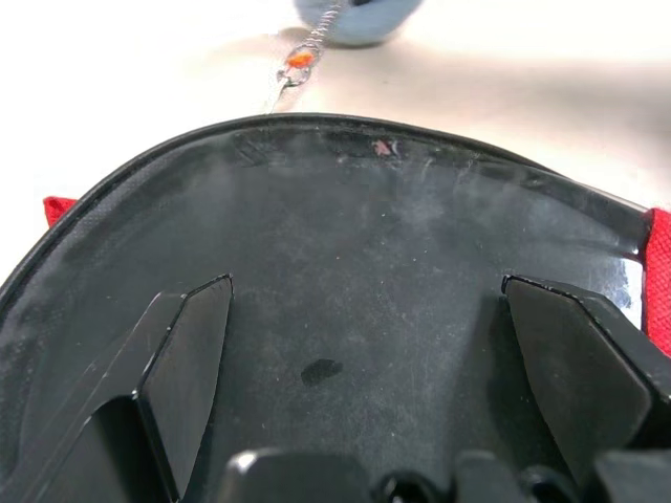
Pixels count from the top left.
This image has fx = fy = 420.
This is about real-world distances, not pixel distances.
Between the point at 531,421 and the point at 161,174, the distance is 4.7 inches.
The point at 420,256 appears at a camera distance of 4.6 inches.
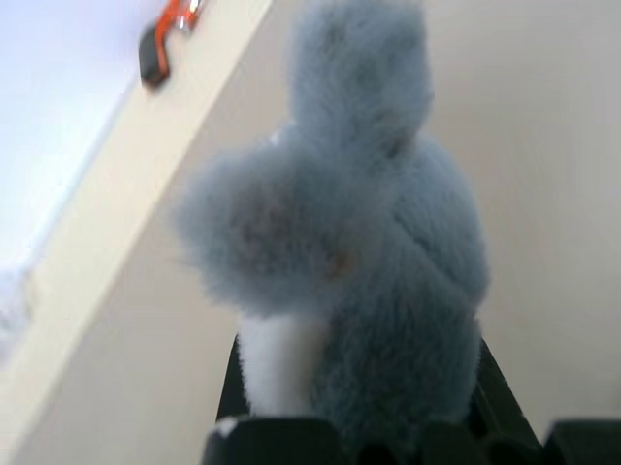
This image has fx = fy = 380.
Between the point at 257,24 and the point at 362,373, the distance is 11.9 inches.
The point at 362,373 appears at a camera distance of 2.5 inches.
